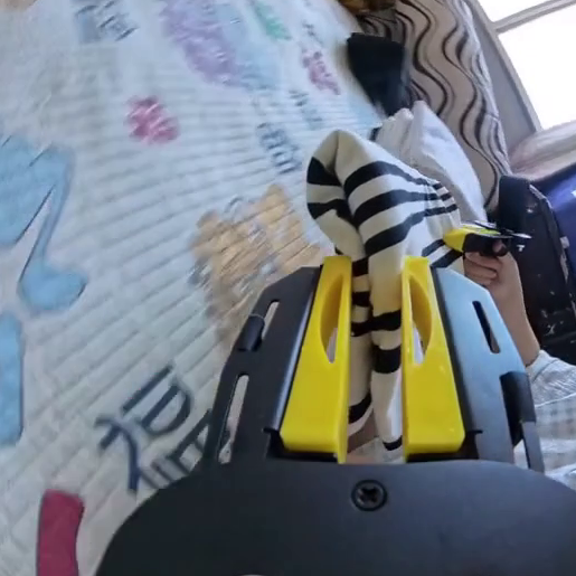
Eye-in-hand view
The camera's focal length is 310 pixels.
In the real scene, the surface at x=472, y=185 and the surface at x=472, y=94 are separated by 67.2 centimeters, point to point.
Out of the surface at x=472, y=94 and the surface at x=229, y=106, closest to the camera is the surface at x=229, y=106.
The picture puts the surface at x=454, y=123 at a depth of 95.3 centimeters.
